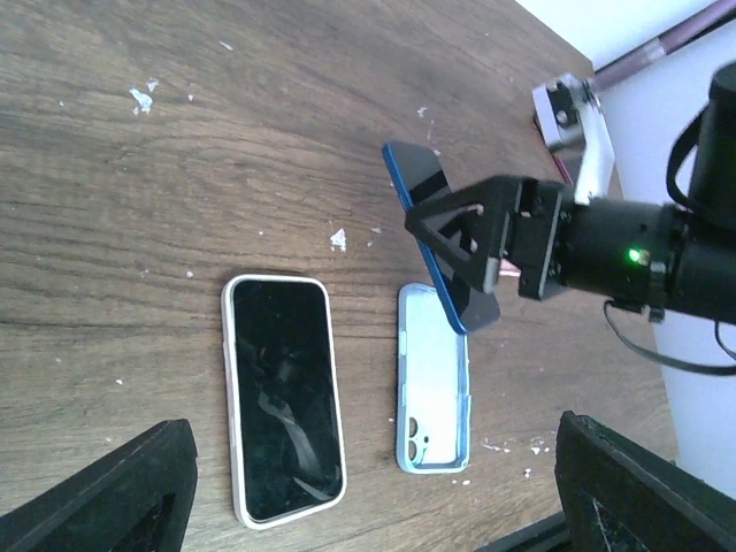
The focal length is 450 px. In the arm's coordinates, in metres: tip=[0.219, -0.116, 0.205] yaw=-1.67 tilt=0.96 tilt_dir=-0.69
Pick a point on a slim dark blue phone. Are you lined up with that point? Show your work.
Slim dark blue phone: pixel (412, 163)
Spot straight below the gripper: (150, 435)
Error right in the picture ≈ 0.136 m
Error up in the picture ≈ 0.185 m
Picture right, in the arm's axes = (cos(yaw), sin(yaw)) = (cos(-1.67), sin(-1.67)) = (-0.099, -0.995)
Picture up, in the arm's axes = (-sin(yaw), cos(yaw)) = (0.995, -0.099)
Move = error right × picture right + error up × picture up = 0.136 × (-0.099, -0.995) + 0.185 × (0.995, -0.099) = (0.171, -0.154) m
New position = tip + move = (0.219, -0.116) + (0.171, -0.154) = (0.390, -0.270) m
Length of the move = √(0.171² + (-0.154)²) = 0.230 m
Lined up (within 0.02 m)? 0.230 ≥ 0.02, so no
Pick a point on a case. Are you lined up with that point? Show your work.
Case: pixel (432, 414)
Spot straight below the gripper: (150, 435)
Error right in the picture ≈ 0.216 m
Error up in the picture ≈ 0.013 m
Picture right, in the arm's axes = (cos(yaw), sin(yaw)) = (cos(-1.67), sin(-1.67)) = (-0.099, -0.995)
Picture up, in the arm's axes = (-sin(yaw), cos(yaw)) = (0.995, -0.099)
Move = error right × picture right + error up × picture up = 0.216 × (-0.099, -0.995) + 0.013 × (0.995, -0.099) = (-0.008, -0.216) m
New position = tip + move = (0.219, -0.116) + (-0.008, -0.216) = (0.211, -0.332) m
Length of the move = √((-0.008)² + (-0.216)²) = 0.216 m
Lined up (within 0.02 m)? 0.216 ≥ 0.02, so no
